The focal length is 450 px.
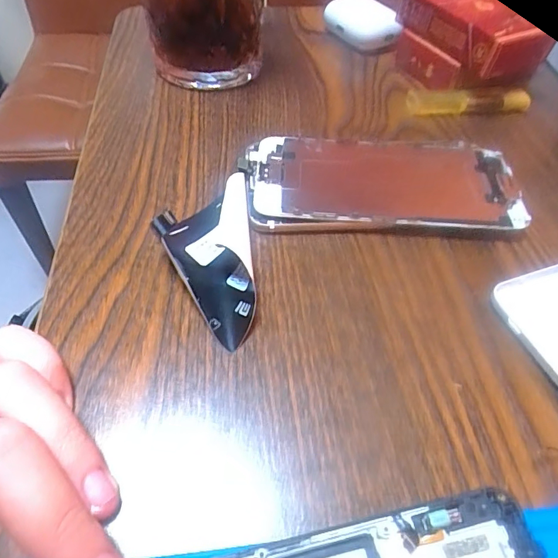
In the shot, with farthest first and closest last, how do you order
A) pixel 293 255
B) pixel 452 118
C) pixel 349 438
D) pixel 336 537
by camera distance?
pixel 452 118 > pixel 293 255 > pixel 349 438 > pixel 336 537

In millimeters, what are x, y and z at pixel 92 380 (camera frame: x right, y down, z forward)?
(-69, 37, 166)

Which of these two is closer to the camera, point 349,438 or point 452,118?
point 349,438

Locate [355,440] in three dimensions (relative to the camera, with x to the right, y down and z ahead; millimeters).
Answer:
(27, 57, 158)

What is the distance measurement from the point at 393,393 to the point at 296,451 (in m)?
0.043

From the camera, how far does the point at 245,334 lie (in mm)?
181

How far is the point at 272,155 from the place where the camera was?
0.790 ft

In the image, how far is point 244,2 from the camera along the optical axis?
0.912ft

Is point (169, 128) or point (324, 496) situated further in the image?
point (169, 128)

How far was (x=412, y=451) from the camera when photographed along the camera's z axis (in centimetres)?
15.5

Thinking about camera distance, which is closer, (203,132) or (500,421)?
(500,421)

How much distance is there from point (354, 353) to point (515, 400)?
62 millimetres

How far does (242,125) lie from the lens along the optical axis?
27.0 centimetres

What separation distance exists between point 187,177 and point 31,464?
0.520 feet

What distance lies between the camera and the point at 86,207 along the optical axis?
224 millimetres

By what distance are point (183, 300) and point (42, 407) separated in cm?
6.8

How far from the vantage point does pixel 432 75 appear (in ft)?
0.999

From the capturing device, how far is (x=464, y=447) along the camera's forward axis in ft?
0.518

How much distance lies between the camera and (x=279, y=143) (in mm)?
250

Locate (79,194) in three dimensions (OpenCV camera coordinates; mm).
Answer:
(-101, -43, 228)

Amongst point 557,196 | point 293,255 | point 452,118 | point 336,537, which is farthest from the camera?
point 452,118

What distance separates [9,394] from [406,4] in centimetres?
32.4

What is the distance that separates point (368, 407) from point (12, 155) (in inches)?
31.82
